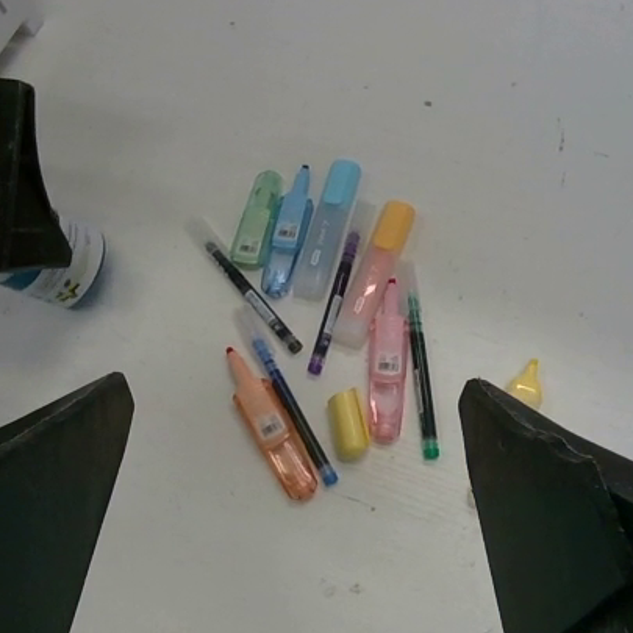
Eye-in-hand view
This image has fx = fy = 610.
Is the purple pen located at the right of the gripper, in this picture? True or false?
True.
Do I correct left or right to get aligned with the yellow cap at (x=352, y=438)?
Right.
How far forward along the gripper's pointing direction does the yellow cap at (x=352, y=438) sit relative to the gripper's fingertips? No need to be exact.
105 millimetres.
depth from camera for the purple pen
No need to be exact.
468 millimetres.
